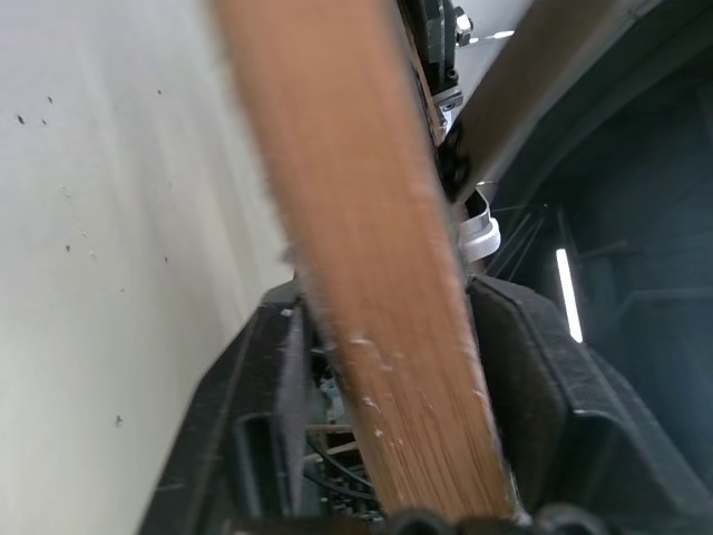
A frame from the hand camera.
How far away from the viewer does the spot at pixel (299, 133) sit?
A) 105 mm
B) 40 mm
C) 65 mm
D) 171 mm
C) 65 mm
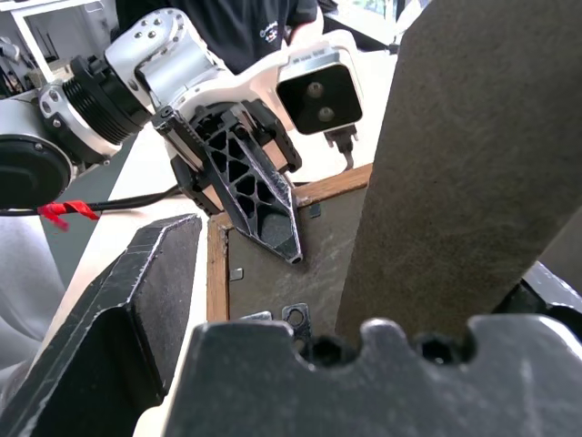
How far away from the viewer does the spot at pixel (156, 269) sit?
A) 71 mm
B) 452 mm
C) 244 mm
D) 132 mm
A) 71 mm
